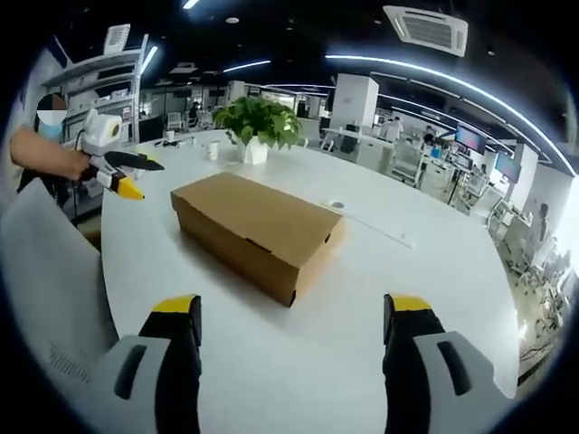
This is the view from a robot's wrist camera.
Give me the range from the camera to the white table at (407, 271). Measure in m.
~0.33 m.
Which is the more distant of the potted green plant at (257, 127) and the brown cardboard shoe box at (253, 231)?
The potted green plant.
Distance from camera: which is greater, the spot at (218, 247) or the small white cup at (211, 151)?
The small white cup at (211, 151).
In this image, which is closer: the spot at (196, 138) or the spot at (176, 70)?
The spot at (196, 138).
